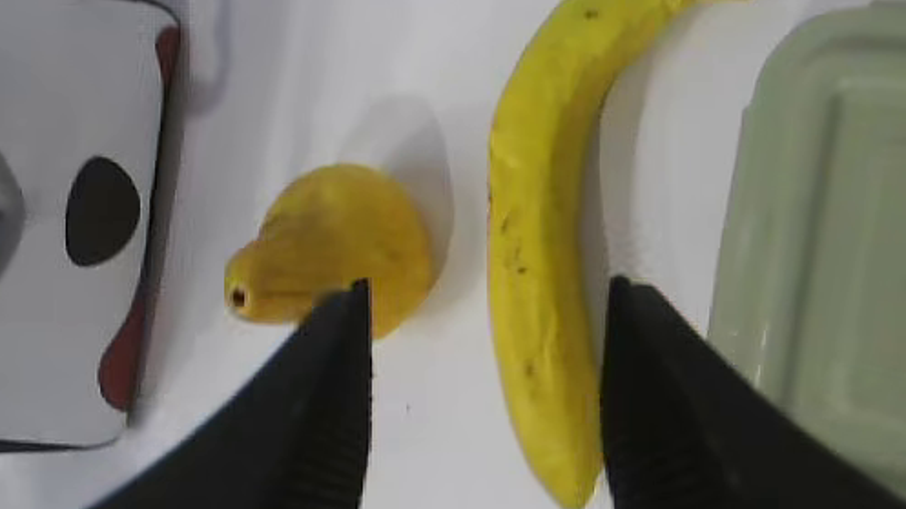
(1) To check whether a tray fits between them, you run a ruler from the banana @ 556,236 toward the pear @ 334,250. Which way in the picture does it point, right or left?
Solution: left
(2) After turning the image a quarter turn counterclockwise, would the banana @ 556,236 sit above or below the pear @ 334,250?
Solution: above
